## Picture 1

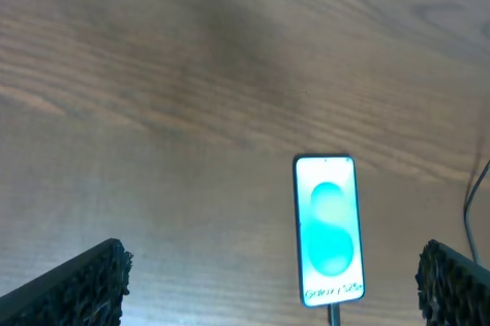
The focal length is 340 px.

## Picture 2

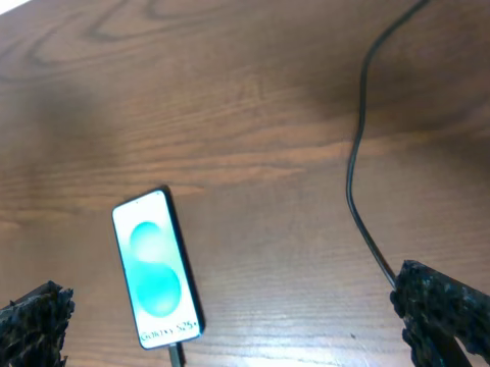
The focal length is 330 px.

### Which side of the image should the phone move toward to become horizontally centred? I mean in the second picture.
right

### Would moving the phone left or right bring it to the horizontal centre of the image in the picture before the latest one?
left

